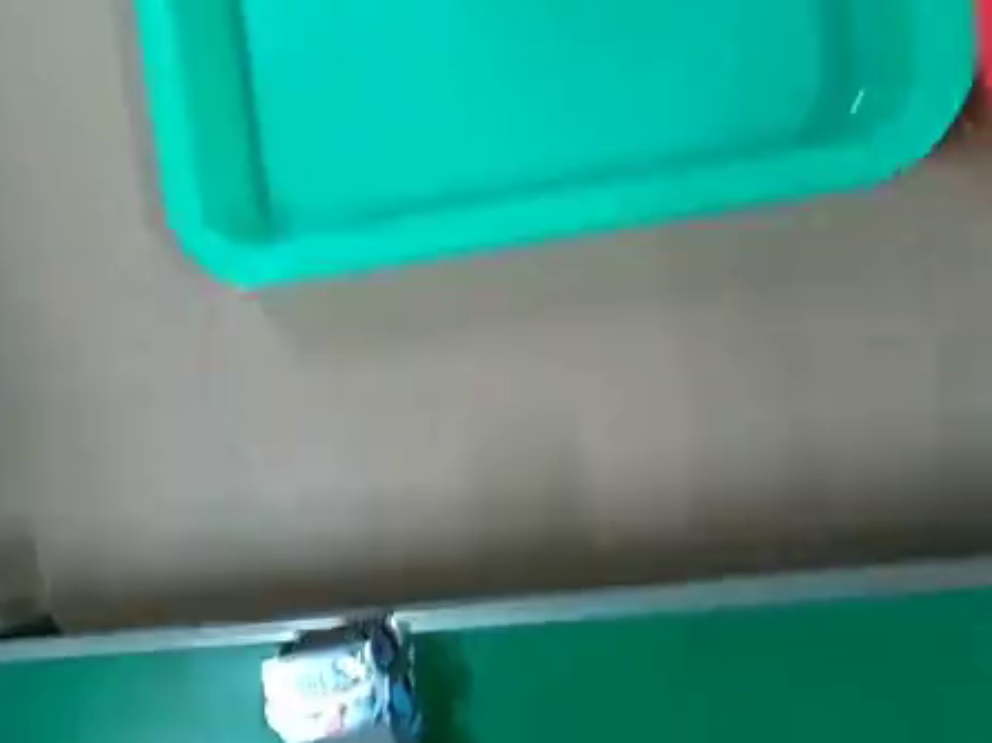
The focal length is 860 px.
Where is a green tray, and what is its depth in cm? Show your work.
Pixel: (548, 81)
Edge pixels: (150, 115), (957, 115)
Size in pixels = 957 - 150 = 807 px
Real size ~ 26.6 cm
Depth = focal length * real size / size in pixels = 860 * 26.6 / 807 = 28.3 cm
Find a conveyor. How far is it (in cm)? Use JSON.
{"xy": [728, 701], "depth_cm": 24.4}
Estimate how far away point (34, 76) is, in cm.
35.0
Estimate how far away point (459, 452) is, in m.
0.325
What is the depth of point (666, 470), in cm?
30.9
